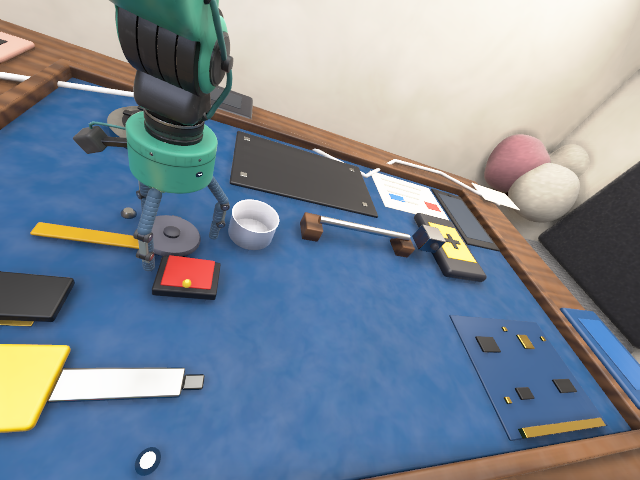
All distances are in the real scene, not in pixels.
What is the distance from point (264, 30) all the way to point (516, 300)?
1.41 metres

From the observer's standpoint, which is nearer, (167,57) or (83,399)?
(167,57)

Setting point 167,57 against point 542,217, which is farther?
point 542,217

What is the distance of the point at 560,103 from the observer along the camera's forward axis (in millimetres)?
1621

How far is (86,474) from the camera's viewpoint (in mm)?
272

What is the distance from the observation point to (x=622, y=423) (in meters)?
0.62

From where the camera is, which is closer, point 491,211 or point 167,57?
point 167,57

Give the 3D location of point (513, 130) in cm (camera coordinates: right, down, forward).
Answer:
(121.5, -68.8, 171.5)

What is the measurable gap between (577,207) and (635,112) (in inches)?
22.15

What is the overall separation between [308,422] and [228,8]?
145.0 cm

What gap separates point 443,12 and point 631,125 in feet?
4.19

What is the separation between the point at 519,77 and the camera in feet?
4.84

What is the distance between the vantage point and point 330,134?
110.7 centimetres

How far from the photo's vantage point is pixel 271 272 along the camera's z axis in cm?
52.5

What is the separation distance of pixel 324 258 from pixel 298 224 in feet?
0.35

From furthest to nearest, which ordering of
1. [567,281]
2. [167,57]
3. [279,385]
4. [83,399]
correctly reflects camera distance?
[567,281]
[279,385]
[83,399]
[167,57]

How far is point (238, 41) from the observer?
3.932 feet

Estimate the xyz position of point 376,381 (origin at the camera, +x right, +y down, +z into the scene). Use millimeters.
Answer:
(95, 237, 458)

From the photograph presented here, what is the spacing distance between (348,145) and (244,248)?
741 millimetres

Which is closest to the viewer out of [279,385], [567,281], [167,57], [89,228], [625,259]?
[167,57]

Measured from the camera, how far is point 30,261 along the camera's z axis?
379 mm

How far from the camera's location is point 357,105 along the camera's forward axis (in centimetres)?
147.2

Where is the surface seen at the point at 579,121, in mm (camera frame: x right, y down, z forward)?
(1643, -750, 1730)
